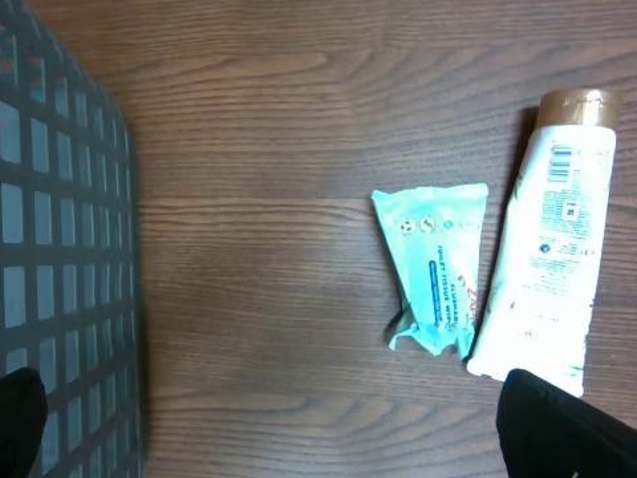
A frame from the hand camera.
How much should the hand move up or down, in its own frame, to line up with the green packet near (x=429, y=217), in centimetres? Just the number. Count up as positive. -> -5.1
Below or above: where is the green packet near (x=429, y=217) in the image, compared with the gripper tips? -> above
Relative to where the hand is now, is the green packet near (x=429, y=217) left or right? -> right
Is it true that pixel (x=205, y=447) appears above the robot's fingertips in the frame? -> no
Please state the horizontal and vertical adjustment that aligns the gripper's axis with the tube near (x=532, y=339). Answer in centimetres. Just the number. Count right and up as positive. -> 19.2, -12.6
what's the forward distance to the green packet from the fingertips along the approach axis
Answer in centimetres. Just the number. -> 22.0
